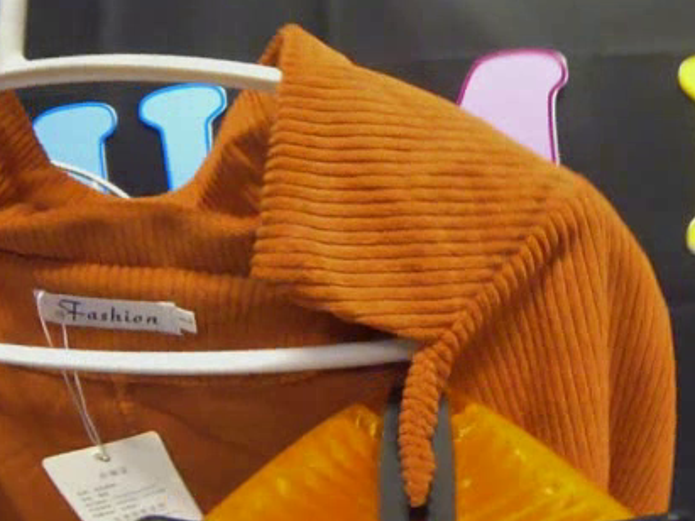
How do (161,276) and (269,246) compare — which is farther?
(161,276)

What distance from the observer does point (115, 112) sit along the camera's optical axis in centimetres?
65.4

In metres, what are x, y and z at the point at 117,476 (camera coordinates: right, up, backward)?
(-0.084, -0.093, -0.170)

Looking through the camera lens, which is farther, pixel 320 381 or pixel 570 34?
pixel 570 34

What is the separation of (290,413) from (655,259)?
57.3cm

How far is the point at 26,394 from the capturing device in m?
0.170

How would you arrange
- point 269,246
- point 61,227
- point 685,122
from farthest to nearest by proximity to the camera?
point 685,122, point 61,227, point 269,246

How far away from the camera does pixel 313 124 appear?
0.404 ft

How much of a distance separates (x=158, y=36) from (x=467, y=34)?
406mm

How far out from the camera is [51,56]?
65.5 centimetres

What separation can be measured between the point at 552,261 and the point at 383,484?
0.073 metres

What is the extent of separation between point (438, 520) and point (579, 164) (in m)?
0.578

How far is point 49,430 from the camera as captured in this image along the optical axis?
0.173 m

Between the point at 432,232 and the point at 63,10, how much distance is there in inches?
30.94

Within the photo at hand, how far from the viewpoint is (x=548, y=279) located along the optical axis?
13.0 centimetres

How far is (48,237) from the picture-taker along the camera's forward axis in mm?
149

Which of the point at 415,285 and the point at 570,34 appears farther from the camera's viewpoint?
the point at 570,34

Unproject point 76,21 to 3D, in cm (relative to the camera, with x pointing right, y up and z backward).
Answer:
(-40.6, 35.9, -64.2)

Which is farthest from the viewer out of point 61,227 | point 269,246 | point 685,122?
point 685,122

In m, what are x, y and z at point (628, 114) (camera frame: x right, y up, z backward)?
(0.335, 0.186, -0.561)

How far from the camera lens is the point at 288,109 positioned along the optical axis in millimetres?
124

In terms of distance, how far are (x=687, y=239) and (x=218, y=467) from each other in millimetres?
616

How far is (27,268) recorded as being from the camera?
0.507ft
